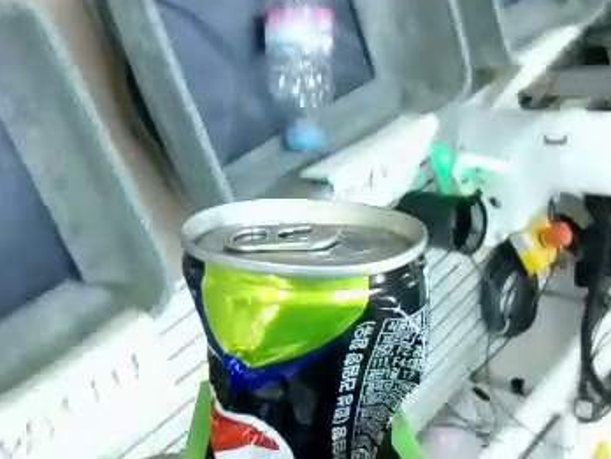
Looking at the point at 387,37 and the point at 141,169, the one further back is the point at 387,37.
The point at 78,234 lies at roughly 43.7cm from the camera.
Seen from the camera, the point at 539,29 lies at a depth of 75.5cm.
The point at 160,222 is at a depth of 50.1cm.
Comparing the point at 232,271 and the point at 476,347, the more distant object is the point at 476,347.
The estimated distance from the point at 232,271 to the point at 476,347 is 99.0cm.
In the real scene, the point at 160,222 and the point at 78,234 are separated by 8.0cm, point to point.
